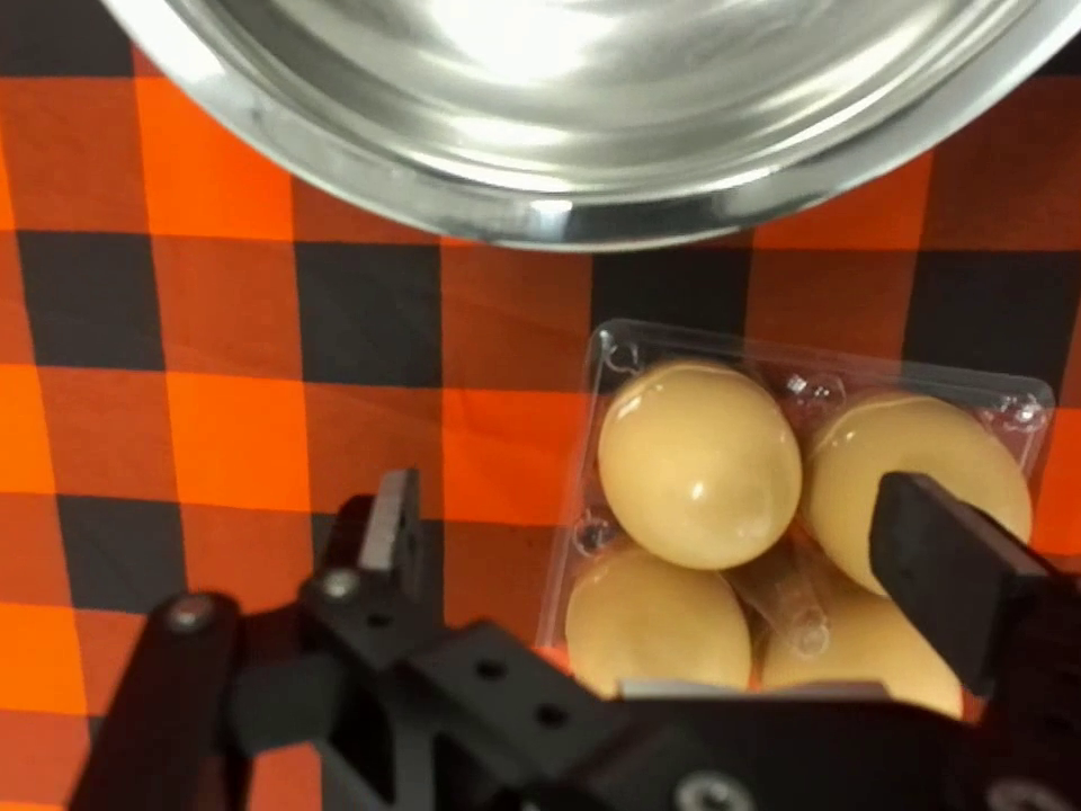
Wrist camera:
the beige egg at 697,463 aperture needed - 4.6 cm
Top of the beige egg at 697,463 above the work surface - 5.8 cm
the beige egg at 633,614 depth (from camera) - 19.6 cm
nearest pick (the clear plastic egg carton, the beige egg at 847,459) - The beige egg
